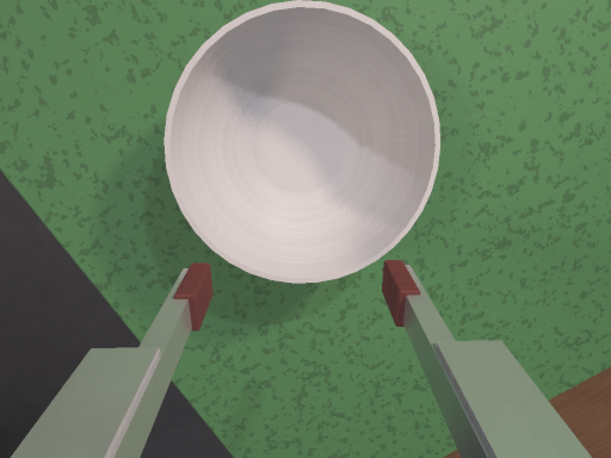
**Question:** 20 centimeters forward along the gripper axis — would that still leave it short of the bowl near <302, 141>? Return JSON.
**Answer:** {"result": false}

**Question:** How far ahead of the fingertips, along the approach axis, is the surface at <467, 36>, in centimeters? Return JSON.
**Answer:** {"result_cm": 14.8}

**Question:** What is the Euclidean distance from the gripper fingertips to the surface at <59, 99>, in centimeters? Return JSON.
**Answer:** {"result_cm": 19.5}

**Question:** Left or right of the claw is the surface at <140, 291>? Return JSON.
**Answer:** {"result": "left"}

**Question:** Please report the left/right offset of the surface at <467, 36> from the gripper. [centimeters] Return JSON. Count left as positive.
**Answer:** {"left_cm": -11.1}

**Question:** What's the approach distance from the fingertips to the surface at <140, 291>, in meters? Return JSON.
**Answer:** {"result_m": 0.111}

